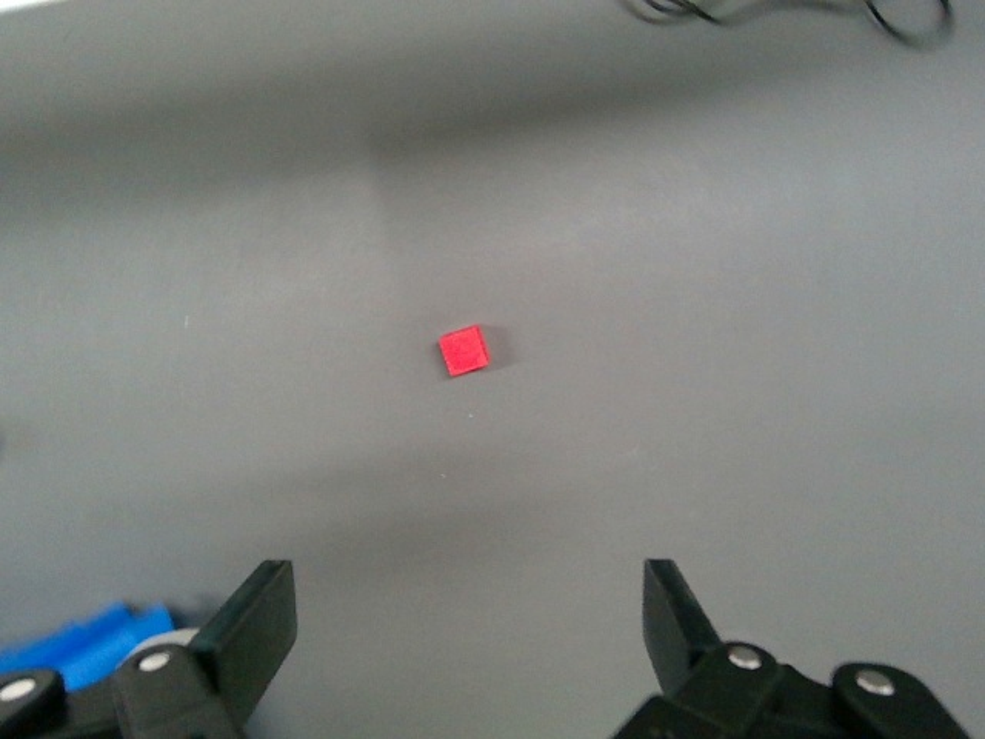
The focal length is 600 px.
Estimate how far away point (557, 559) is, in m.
0.598
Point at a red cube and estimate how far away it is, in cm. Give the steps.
Pixel: (464, 347)
Edges: (443, 358), (484, 344)
Span in pixels = sqrt((484 - 443)**2 + (358 - 344)**2) = 43 px
True span ~ 4.1 cm
Depth = focal length * true span / span in pixels = 600 * 4.1 / 43 = 57.2 cm
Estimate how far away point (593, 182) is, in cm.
54.6
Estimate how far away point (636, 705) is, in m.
0.613
